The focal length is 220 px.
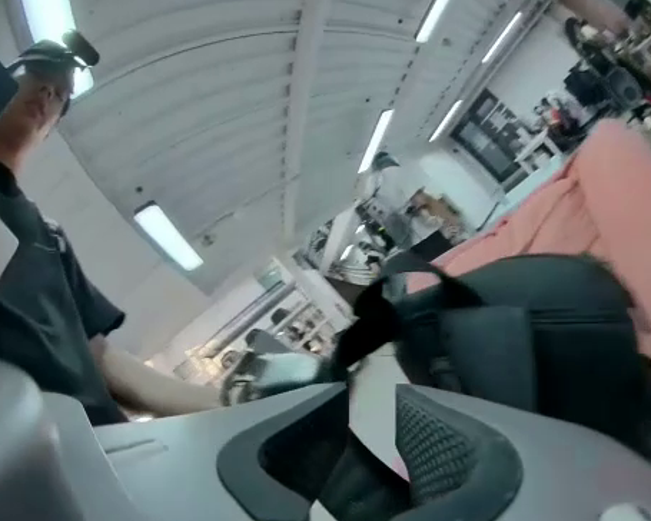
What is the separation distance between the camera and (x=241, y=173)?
262.3 centimetres

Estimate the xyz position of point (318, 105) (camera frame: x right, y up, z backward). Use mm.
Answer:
(-160, 1937, -2455)

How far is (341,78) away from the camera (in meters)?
2.251

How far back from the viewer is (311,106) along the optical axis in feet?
7.884

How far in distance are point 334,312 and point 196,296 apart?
8.371 feet

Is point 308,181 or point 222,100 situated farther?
point 308,181

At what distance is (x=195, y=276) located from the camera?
324.6 cm

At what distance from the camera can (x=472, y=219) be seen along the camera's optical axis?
4281 mm

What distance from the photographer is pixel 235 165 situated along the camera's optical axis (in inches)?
96.16

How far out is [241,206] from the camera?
10.064ft

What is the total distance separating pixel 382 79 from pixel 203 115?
2.484 metres

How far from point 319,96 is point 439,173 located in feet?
11.950

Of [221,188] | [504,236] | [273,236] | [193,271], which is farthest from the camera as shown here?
[273,236]

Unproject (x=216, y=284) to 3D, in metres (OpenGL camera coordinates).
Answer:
(-2.118, -0.428, -4.113)

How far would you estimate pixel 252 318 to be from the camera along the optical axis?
12.045 ft

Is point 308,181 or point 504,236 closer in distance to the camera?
point 504,236

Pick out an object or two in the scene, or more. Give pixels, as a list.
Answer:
- thin black webbing strap (369, 314)

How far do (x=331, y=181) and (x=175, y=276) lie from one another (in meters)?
3.169
